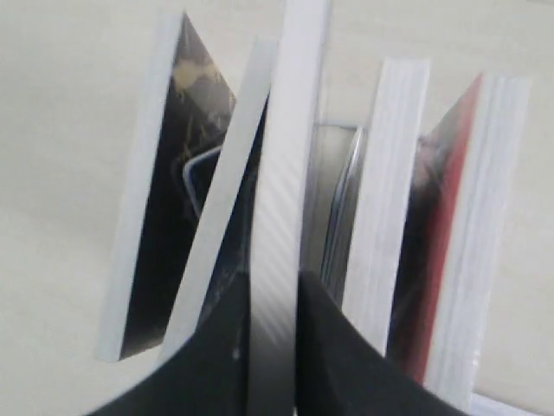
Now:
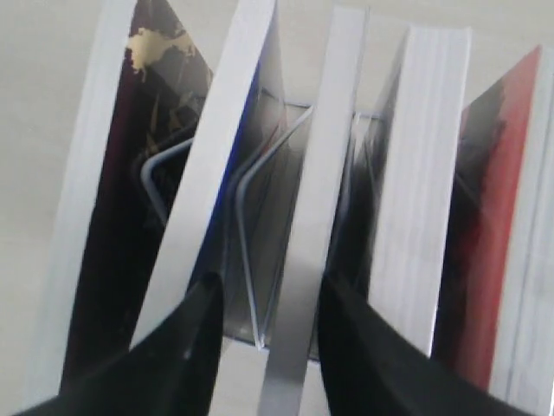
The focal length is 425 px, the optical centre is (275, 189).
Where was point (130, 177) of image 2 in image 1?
[170, 176]
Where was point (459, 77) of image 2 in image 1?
[418, 101]
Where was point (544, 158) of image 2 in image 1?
[480, 160]
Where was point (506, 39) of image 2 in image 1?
[493, 63]
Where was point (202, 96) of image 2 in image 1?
[224, 115]
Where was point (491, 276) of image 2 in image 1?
[442, 248]
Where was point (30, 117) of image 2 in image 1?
[71, 131]
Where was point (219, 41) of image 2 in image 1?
[237, 65]
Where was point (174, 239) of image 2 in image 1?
[206, 220]
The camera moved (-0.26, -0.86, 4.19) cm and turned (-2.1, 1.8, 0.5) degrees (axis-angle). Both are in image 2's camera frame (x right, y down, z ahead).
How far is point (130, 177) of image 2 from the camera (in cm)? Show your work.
In image 1: (170, 176)
Lens distortion: small
With the camera's turn undone = (170, 176) rotated by (2.1, -1.8, -0.5) degrees = (155, 161)
Shift in x = 155 - 130 = 25 px
Pixels from centre = 155 - 275 = -120 px
Depth = (focal length * move right - pixels from centre * move ahead) / shift = (425 * (-0.26) - (-120) * 4.19) / 25 = (-110.5 - (-502.8)) / 25 = 392.3 / 25 = 15.7 cm
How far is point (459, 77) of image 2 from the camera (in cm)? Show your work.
In image 1: (418, 101)
Lens distortion: small
With the camera's turn undone = (418, 101) rotated by (2.1, -1.8, -0.5) degrees = (404, 84)
Shift in x = 404 - 459 = -55 px
Pixels from centre = 404 - 275 = 129 px
Depth = (focal length * move right - pixels from centre * move ahead) / shift = (425 * (-0.26) - 129 * 4.19) / (-55) = (-110.5 - 540.51) / (-55) = -651.01 / (-55) = 11.8 cm
